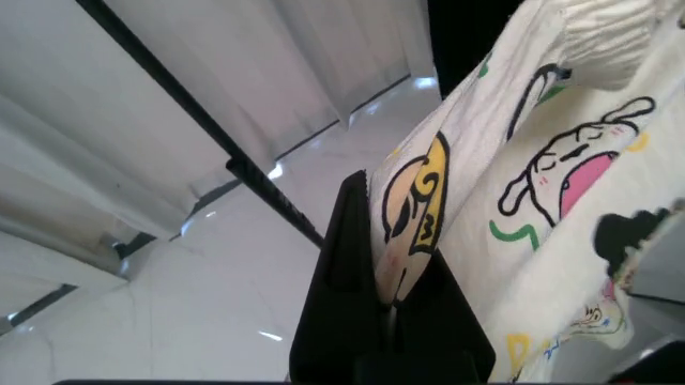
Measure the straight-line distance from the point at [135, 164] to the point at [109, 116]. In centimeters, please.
23.6 cm

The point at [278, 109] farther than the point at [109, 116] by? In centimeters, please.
29.3 cm

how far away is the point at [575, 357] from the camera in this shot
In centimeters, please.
67.8 cm

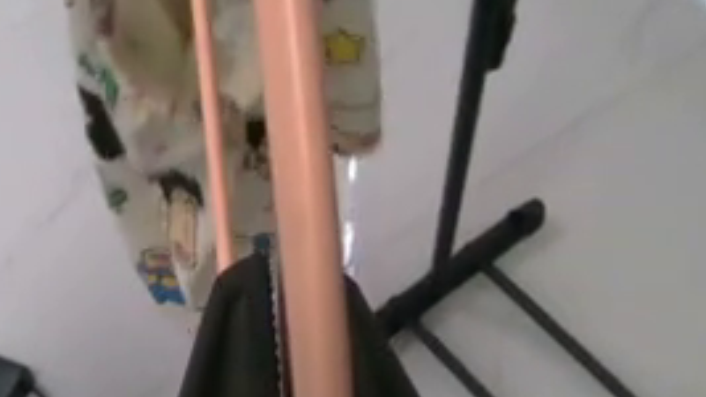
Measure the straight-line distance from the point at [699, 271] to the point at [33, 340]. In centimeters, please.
98.7 cm

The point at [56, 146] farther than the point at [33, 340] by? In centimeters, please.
21.3 cm

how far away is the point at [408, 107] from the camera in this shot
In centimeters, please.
150.5 cm

